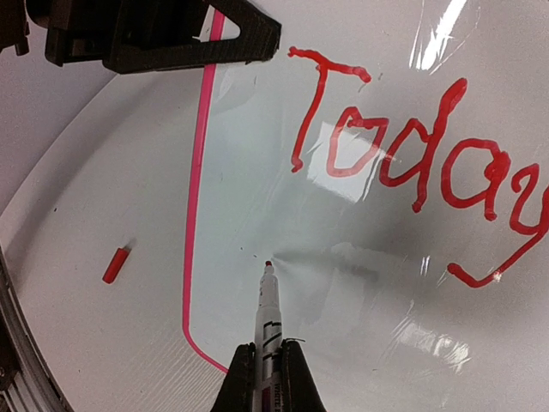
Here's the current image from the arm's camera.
### Report the depth value at the surface at (x=360, y=274). Give it in inches. Roughly is fine.
5

### Which is the more distant of the surface at (x=359, y=382) and the surface at (x=386, y=212)?
surface at (x=359, y=382)

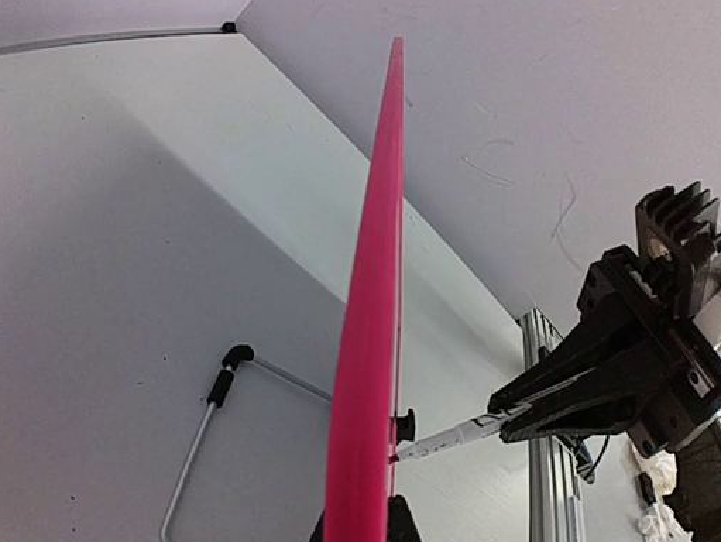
### Report the depth value at the surface at (x=357, y=187). Give it in inches. Roughly is fine.
26

### Which is the more distant of the surface at (x=670, y=98) and the surface at (x=4, y=6)?
surface at (x=670, y=98)

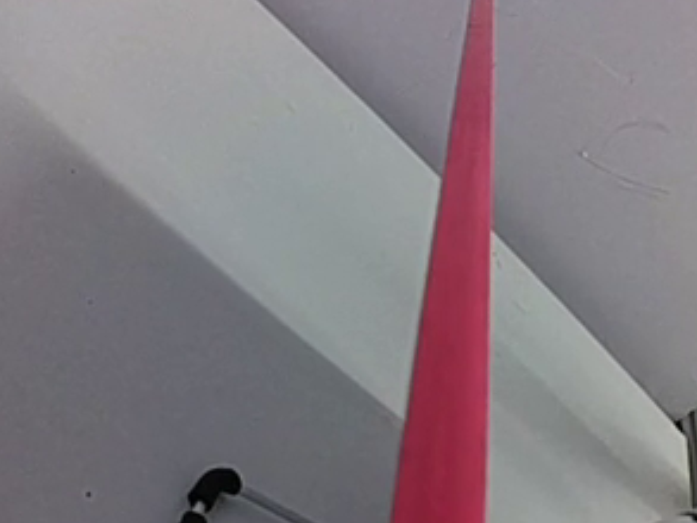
### Report the depth value at the surface at (x=543, y=279). Give it in inches. Roughly is fine.
32

### Which is the more distant of the surface at (x=246, y=29) and the surface at (x=296, y=367)?
surface at (x=246, y=29)

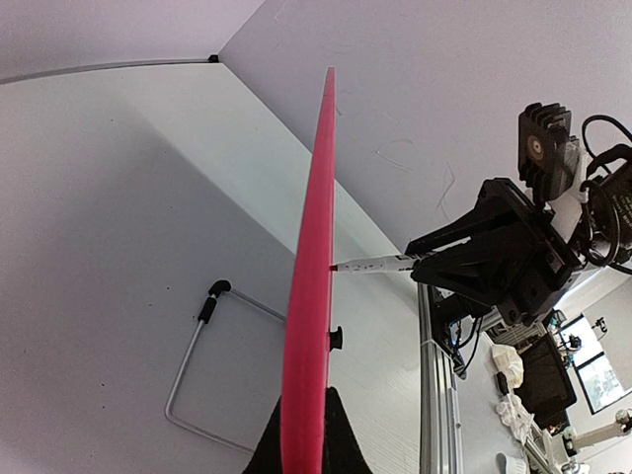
### Report the depth value at the surface at (x=207, y=288). Give it in inches. Roughly is fine.
13

### Which is the more distant of the surface at (x=343, y=434) and the surface at (x=124, y=365)?
surface at (x=124, y=365)

